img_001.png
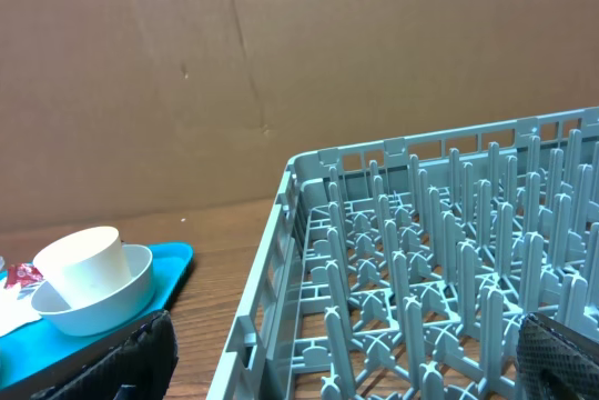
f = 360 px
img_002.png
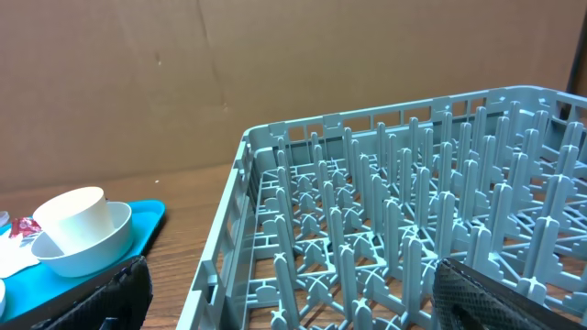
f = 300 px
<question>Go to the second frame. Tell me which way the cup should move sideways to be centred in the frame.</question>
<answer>right</answer>
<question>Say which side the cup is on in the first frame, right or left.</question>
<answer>left</answer>
